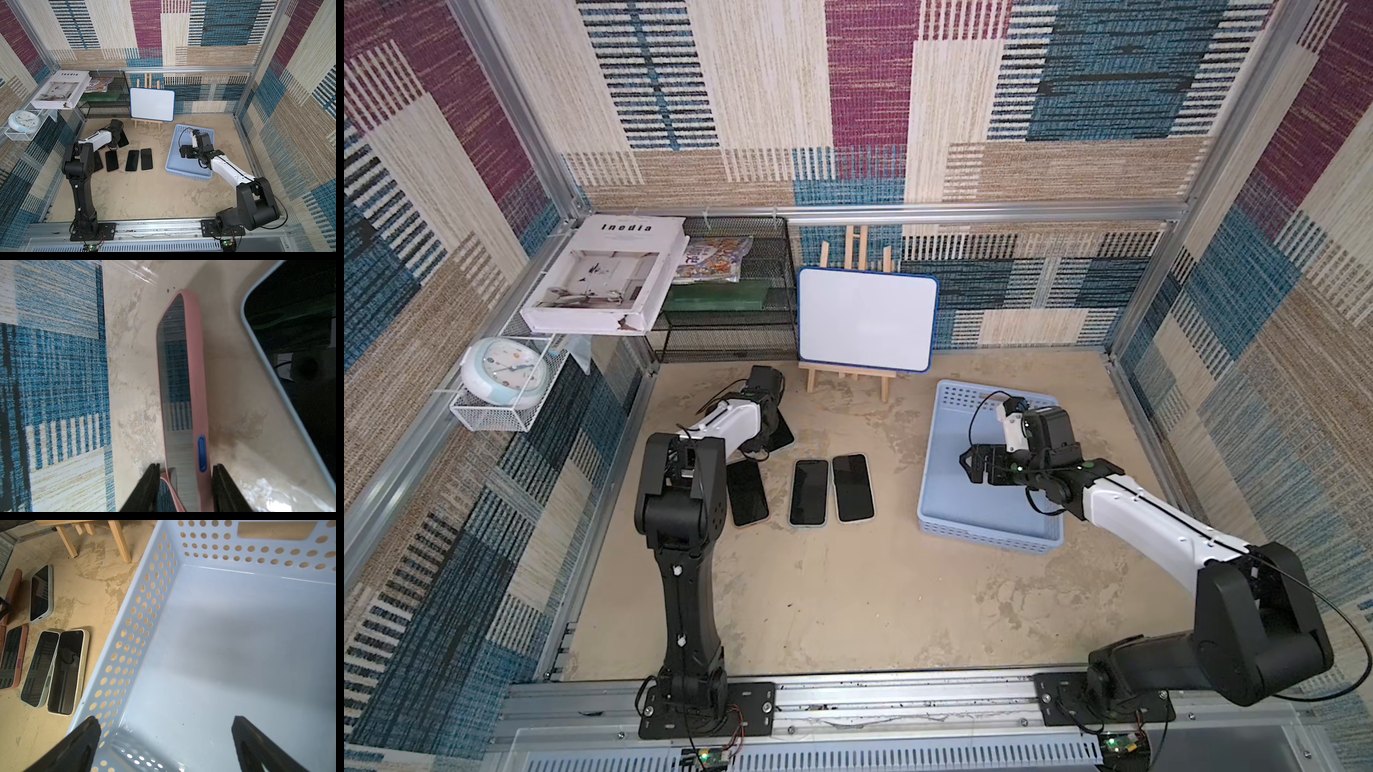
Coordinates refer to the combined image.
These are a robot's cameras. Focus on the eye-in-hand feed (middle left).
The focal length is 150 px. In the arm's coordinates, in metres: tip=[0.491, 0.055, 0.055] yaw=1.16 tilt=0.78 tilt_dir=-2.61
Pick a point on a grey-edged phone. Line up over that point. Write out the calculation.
Grey-edged phone: at (324, 373)
Going straight down, the gripper lands at: (210, 453)
Offset right in the image ≈ 0.066 m
Offset up in the image ≈ 0.057 m
Image right, in the arm's axes = (cos(yaw), sin(yaw)) = (cos(1.16), sin(1.16)) = (0.399, 0.917)
Image up, in the arm's axes = (-sin(yaw), cos(yaw)) = (-0.917, 0.399)
Move = offset right · image right + offset up · image up = 0.066 · (0.399, 0.917) + 0.057 · (-0.917, 0.399) = (-0.026, 0.083) m
Target = tip + move = (0.491, 0.055) + (-0.026, 0.083) = (0.465, 0.138) m
Distance to move = √((-0.026)² + 0.083²) = 0.087 m
Already lined up (within 0.02 m)? 0.087 ≥ 0.02, so no
